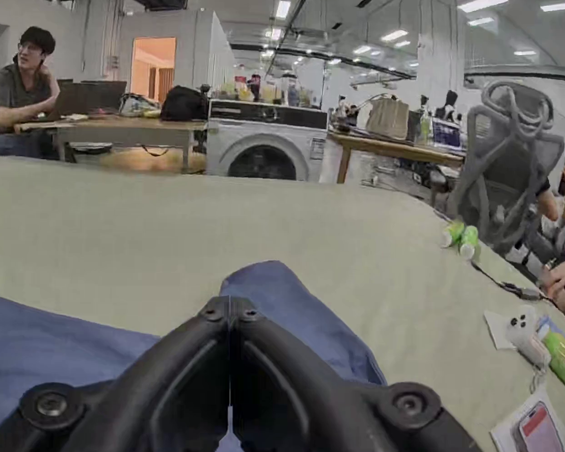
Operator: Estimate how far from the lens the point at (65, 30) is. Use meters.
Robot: 2.92 meters
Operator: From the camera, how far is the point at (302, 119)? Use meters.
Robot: 1.17 meters
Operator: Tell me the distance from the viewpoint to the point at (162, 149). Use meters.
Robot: 1.56 meters
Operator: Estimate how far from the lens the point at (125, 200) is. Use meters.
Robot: 0.58 meters
